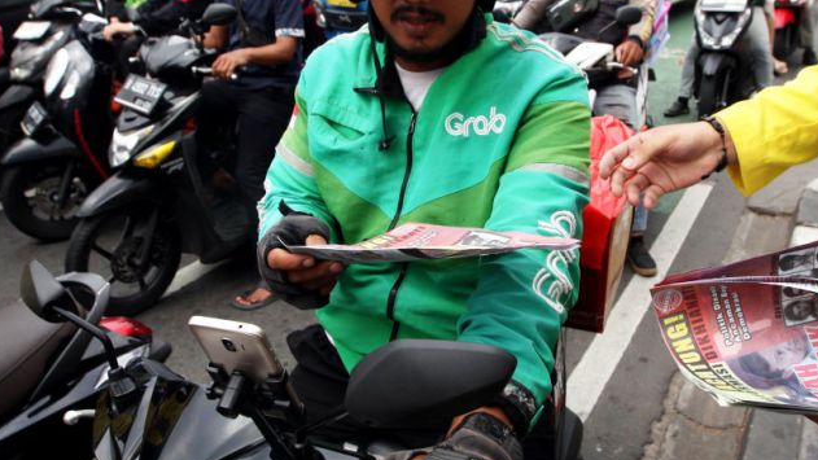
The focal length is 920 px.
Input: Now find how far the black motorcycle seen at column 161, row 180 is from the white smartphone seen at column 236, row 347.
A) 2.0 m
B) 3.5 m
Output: A
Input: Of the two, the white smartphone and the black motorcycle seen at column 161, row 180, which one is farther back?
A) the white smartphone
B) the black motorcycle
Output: B
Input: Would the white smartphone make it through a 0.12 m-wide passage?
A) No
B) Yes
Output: B
